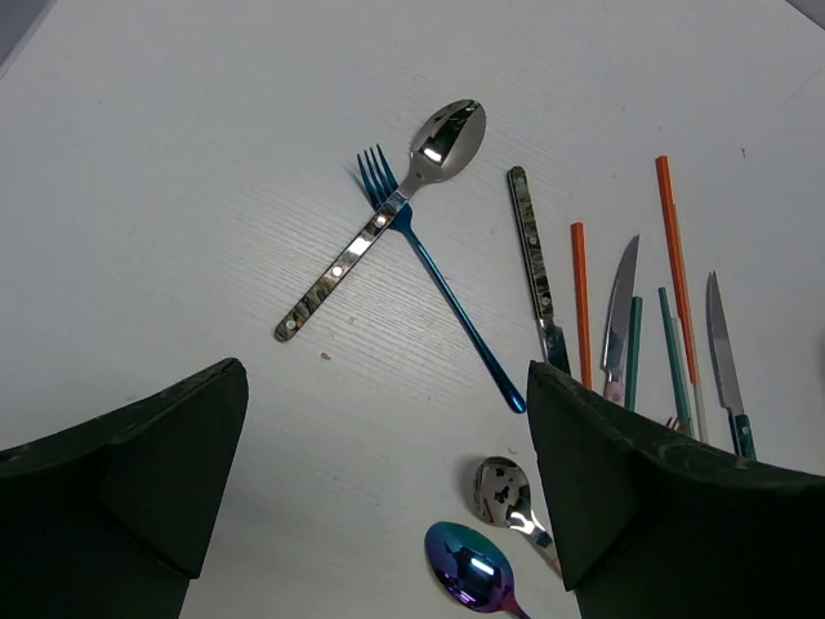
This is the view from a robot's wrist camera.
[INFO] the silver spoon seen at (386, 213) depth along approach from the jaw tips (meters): 0.192
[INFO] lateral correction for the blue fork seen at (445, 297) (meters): 0.035 right
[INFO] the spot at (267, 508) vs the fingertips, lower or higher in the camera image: lower
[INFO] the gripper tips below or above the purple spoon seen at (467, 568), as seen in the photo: above
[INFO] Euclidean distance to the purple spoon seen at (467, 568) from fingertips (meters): 0.244
